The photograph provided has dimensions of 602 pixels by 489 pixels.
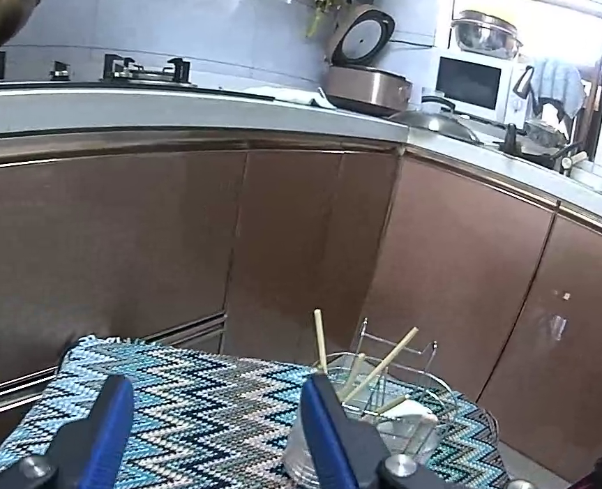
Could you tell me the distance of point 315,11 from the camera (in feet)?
4.798

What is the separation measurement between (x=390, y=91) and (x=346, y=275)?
28.71 inches

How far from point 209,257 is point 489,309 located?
2.473ft

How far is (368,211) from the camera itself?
108.7 cm

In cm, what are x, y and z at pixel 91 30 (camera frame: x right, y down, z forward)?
(-48.7, -54.3, 87.0)

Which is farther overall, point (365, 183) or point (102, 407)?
point (365, 183)

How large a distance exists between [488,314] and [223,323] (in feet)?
2.294

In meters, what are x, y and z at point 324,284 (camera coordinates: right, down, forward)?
(0.057, 0.097, 1.039)

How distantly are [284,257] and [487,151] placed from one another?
1.912ft

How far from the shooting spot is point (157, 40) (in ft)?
3.380

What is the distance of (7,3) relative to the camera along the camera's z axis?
0.429 m

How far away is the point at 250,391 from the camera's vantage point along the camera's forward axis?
51.3 cm

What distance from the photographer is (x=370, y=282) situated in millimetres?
1258

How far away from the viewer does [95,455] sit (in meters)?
0.076

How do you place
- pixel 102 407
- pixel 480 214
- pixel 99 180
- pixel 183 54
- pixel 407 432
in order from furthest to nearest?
pixel 183 54 > pixel 480 214 > pixel 99 180 > pixel 407 432 > pixel 102 407

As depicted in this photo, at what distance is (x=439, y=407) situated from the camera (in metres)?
0.557

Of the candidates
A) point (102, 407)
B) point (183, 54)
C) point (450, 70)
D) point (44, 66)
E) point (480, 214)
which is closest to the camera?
point (102, 407)

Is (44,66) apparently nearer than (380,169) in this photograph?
Yes

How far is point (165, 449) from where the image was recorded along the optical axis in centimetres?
39.6

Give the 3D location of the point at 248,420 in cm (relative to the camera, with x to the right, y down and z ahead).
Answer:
(-5.6, 20.5, 46.6)

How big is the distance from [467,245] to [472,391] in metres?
0.407

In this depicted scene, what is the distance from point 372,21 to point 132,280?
4.529 feet

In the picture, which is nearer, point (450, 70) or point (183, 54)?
point (183, 54)
